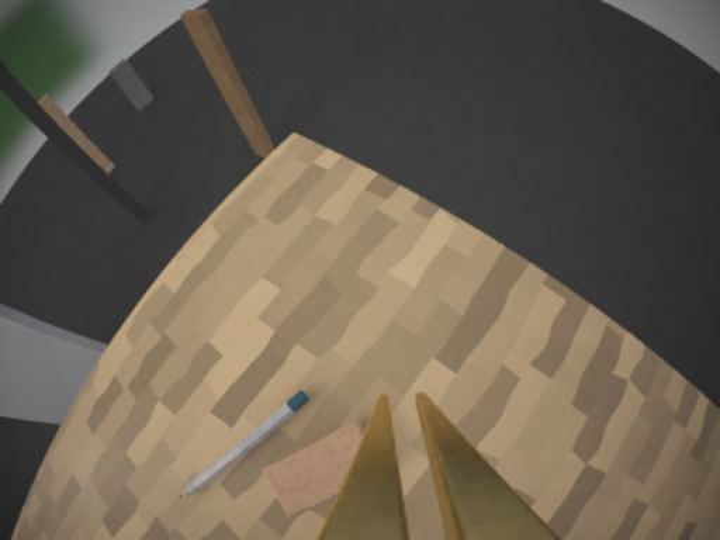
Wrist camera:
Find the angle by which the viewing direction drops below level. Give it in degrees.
~66°
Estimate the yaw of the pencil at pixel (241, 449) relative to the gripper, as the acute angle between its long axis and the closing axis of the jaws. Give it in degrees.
~41°
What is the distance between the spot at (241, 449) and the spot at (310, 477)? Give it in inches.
~1.9 in
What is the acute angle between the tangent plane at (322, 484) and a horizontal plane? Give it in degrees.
~0°
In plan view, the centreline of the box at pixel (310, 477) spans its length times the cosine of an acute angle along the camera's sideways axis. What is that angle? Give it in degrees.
~31°
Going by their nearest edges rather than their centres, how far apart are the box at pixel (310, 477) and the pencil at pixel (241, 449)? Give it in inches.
~0.6 in
